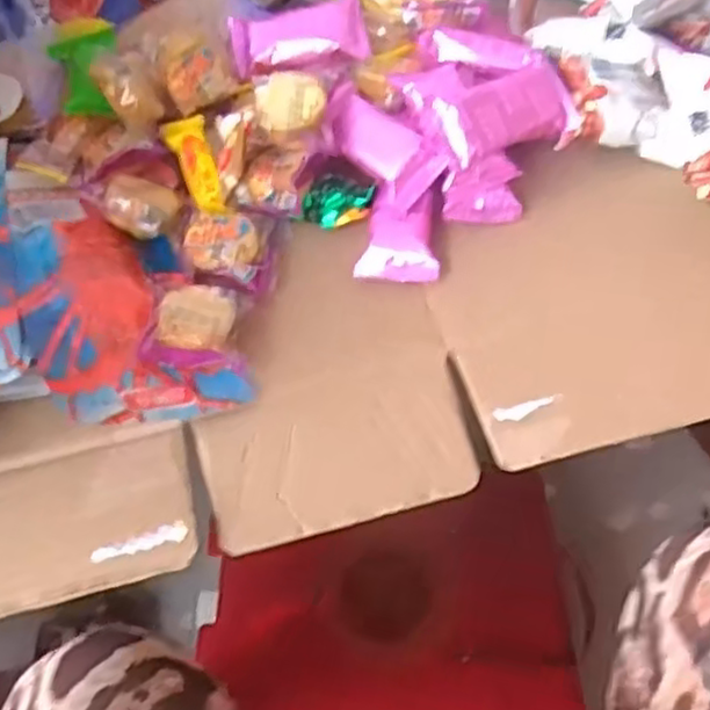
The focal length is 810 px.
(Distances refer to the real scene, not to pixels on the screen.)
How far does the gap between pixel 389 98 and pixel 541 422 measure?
225 mm

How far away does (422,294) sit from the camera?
0.450 m

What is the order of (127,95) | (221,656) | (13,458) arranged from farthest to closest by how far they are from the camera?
(221,656) > (127,95) > (13,458)

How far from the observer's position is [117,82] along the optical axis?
470 mm

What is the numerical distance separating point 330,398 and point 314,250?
0.314ft

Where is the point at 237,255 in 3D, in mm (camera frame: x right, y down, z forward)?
(-66, -56, 452)

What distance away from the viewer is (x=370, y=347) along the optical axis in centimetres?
43.5

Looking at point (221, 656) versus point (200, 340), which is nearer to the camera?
point (200, 340)

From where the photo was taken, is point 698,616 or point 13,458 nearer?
point 698,616

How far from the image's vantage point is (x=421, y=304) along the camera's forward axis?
447 millimetres

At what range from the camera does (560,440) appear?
0.402m

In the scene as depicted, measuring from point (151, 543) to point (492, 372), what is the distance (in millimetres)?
192

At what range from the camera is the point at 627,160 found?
19.12 inches

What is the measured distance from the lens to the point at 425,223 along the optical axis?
1.507ft

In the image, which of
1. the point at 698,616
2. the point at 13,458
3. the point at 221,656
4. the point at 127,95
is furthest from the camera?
the point at 221,656

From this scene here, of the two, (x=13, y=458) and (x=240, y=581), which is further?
(x=240, y=581)

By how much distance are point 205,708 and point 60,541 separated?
0.348 feet

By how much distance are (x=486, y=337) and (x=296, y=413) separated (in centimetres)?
11.0

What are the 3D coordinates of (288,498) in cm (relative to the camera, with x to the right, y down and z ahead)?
(-3.4, 7.3, 41.0)

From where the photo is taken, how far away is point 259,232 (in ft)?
1.541

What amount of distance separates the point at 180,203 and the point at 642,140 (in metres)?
0.280

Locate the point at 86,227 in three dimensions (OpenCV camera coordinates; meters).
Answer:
(-0.153, -0.073, 0.460)

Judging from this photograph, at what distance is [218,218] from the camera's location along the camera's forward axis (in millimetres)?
460
